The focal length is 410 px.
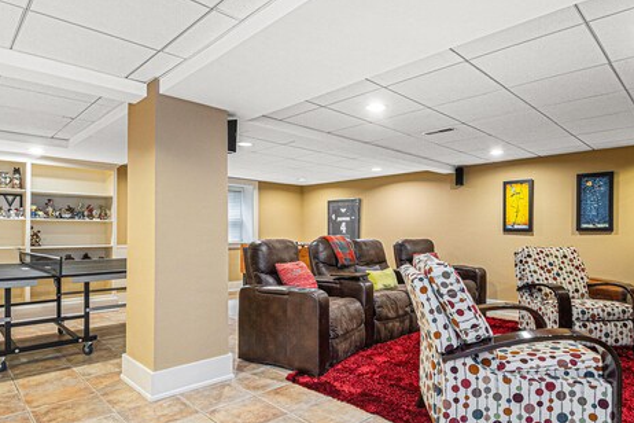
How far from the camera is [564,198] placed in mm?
5269

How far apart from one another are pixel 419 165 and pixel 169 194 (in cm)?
405

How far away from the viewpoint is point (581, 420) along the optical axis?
188 cm

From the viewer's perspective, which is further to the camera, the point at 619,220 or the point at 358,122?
the point at 619,220

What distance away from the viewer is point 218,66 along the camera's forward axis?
8.32ft

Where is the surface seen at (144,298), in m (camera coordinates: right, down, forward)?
(-1.25, 0.64, 3.07)

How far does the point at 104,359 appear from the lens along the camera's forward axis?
389 centimetres

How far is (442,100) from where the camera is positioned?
331 cm

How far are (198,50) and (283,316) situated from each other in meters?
2.13

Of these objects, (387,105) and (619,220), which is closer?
(387,105)

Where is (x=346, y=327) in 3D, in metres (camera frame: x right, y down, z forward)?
(0.26, 1.02, 3.60)

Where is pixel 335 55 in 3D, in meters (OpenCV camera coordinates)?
(0.11, -0.86, 2.32)

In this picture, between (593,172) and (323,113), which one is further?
(593,172)

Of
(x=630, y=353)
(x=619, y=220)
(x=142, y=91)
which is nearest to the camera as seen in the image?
(x=142, y=91)

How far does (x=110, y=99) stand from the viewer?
348 centimetres

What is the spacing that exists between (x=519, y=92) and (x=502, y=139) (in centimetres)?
157

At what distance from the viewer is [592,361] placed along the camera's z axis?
194 centimetres

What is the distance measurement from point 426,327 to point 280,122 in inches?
104

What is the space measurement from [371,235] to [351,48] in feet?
19.1

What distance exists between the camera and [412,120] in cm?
389

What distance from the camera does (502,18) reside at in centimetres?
185

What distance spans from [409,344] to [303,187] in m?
5.78

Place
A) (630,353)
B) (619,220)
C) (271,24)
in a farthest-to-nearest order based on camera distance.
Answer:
(619,220), (630,353), (271,24)
